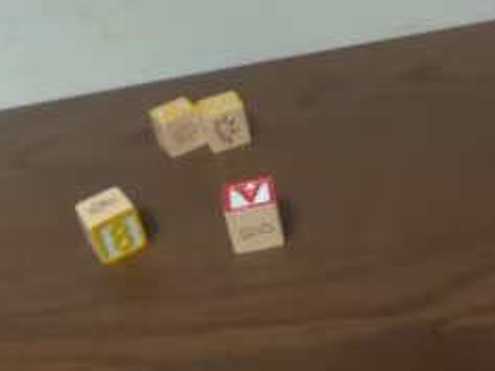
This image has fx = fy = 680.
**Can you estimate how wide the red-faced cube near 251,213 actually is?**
Approx. 2.9 cm.

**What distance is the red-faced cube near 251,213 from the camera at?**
Approx. 37.3 cm.

